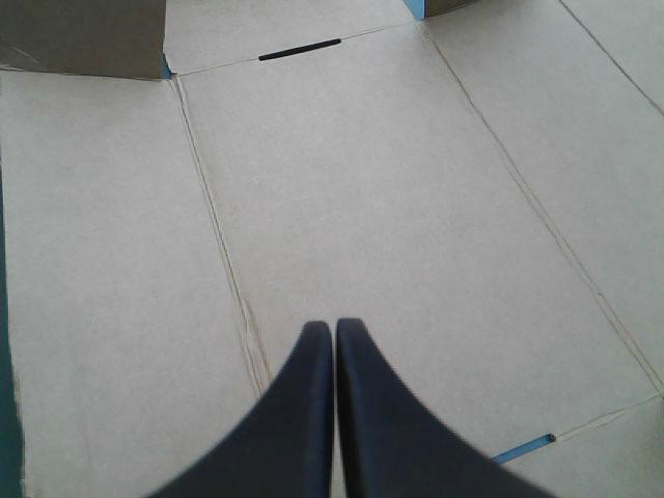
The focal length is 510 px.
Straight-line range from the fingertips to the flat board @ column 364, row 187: 0.262m.
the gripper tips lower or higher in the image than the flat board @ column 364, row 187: Lower.
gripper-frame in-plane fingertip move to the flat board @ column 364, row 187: Right 0.027m, down 0.036m.
